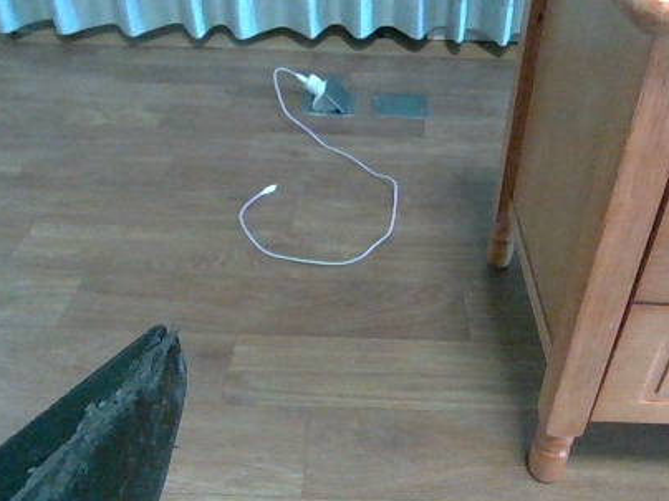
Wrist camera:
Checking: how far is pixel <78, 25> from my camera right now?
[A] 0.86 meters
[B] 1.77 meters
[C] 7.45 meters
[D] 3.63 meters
B

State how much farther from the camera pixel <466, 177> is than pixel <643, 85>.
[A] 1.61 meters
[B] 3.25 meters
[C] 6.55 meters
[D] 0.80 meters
D

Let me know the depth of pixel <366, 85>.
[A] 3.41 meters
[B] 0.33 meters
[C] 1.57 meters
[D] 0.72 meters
C

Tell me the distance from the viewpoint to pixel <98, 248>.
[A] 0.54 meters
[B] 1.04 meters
B

